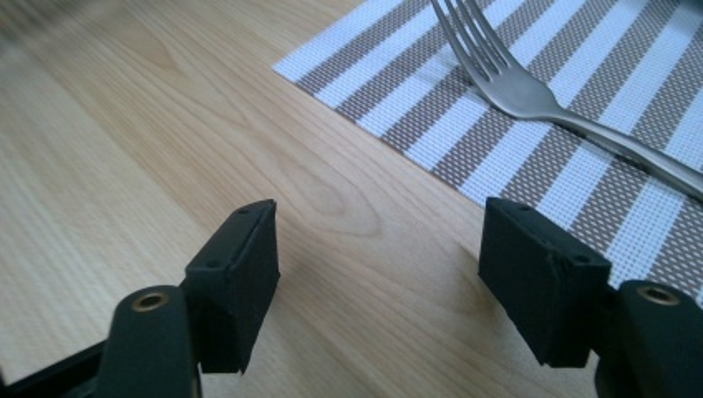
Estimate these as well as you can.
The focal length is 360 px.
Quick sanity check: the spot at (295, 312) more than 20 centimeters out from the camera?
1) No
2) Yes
1
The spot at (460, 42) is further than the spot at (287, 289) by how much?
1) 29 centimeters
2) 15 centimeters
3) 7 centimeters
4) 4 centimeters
4
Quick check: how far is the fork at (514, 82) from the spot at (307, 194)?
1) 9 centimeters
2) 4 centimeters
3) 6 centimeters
1
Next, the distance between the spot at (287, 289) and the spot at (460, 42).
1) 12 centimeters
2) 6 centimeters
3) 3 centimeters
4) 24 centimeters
1
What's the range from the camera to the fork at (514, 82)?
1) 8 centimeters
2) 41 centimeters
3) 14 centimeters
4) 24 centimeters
3
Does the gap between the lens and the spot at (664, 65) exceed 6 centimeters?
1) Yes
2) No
1
